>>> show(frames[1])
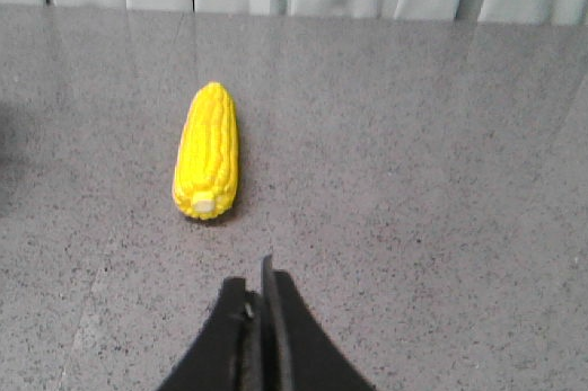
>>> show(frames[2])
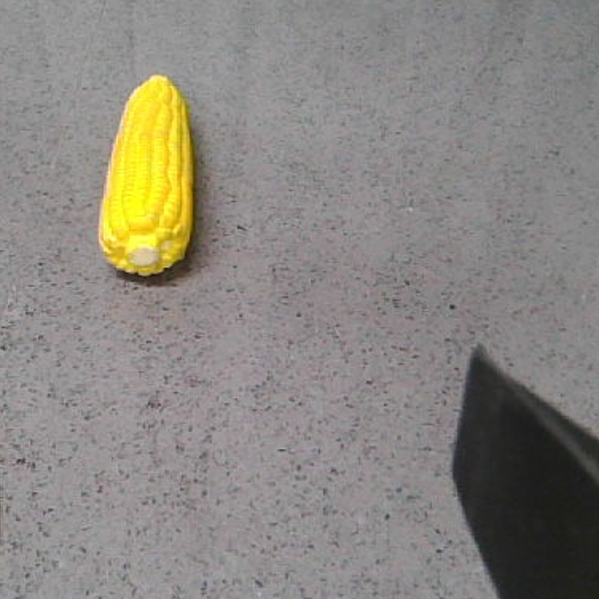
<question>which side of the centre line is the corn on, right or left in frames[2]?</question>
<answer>left</answer>
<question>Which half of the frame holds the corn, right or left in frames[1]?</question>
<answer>left</answer>
